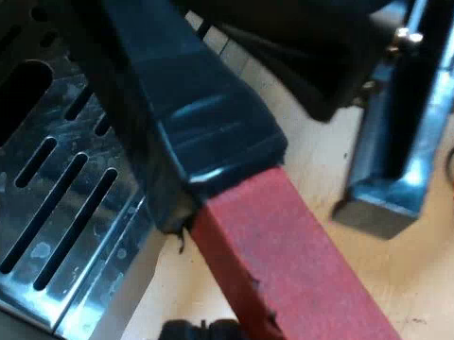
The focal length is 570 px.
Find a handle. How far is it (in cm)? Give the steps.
Pixel: (253, 211)
Endpoints: (251, 333), (348, 264)
Apparent size = √((348 − 251)² + (333 − 264)²) = 119 px
Actual size ≈ 2.2 cm
Depth = focal length × actual size / apparent size = 570 × 2.2 / 119 = 10.5 cm
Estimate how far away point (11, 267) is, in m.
0.235
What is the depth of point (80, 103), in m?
0.274
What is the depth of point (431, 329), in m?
0.323
